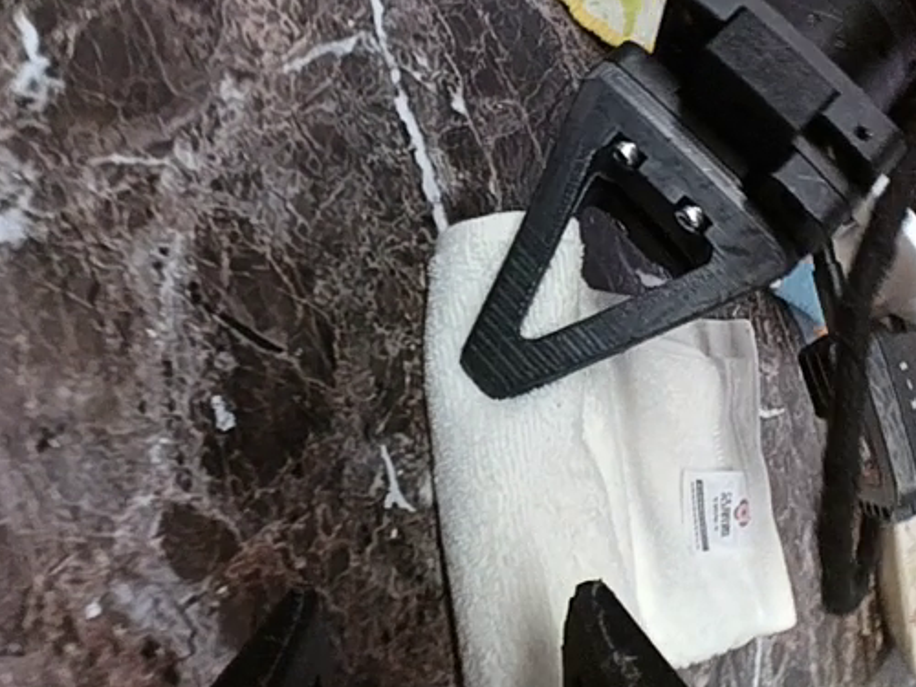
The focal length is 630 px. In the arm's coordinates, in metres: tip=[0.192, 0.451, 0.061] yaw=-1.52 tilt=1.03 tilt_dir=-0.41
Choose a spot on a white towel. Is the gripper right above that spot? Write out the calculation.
White towel: at (557, 477)
Going straight down, the gripper lands at: (322, 596)
Gap right in the picture ≈ 0.049 m
Gap up in the picture ≈ 0.030 m
Picture right, in the arm's axes = (cos(yaw), sin(yaw)) = (cos(-1.52), sin(-1.52)) = (0.051, -0.999)
Picture up, in the arm's axes = (-sin(yaw), cos(yaw)) = (0.999, 0.051)
Move = gap right × picture right + gap up × picture up = 0.049 × (0.051, -0.999) + 0.030 × (0.999, 0.051) = (0.032, -0.047) m
New position = tip + move = (0.192, 0.451) + (0.032, -0.047) = (0.224, 0.404) m
Length of the move = √(0.032² + (-0.047)²) = 0.057 m
Lined up (within 0.02 m)? 0.057 ≥ 0.02, so no
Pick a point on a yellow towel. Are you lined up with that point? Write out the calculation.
Yellow towel: at (621, 10)
Going straight down, the gripper lands at: (322, 596)
Gap right in the picture ≈ 0.137 m
Gap up in the picture ≈ 0.269 m
Picture right, in the arm's axes = (cos(yaw), sin(yaw)) = (cos(-1.52), sin(-1.52)) = (0.051, -0.999)
Picture up, in the arm's axes = (-sin(yaw), cos(yaw)) = (0.999, 0.051)
Move = gap right × picture right + gap up × picture up = 0.137 × (0.051, -0.999) + 0.269 × (0.999, 0.051) = (0.276, -0.123) m
New position = tip + move = (0.192, 0.451) + (0.276, -0.123) = (0.468, 0.328) m
Length of the move = √(0.276² + (-0.123)²) = 0.302 m
Lined up (within 0.02 m)? 0.302 ≥ 0.02, so no
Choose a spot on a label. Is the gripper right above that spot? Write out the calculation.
Label: at (715, 504)
Going straight down, the gripper lands at: (322, 596)
Gap right in the picture ≈ 0.135 m
Gap up in the picture ≈ 0.024 m
Picture right, in the arm's axes = (cos(yaw), sin(yaw)) = (cos(-1.52), sin(-1.52)) = (0.051, -0.999)
Picture up, in the arm's axes = (-sin(yaw), cos(yaw)) = (0.999, 0.051)
Move = gap right × picture right + gap up × picture up = 0.135 × (0.051, -0.999) + 0.024 × (0.999, 0.051) = (0.031, -0.134) m
New position = tip + move = (0.192, 0.451) + (0.031, -0.134) = (0.223, 0.317) m
Length of the move = √(0.031² + (-0.134)²) = 0.138 m
Lined up (within 0.02 m)? 0.138 ≥ 0.02, so no
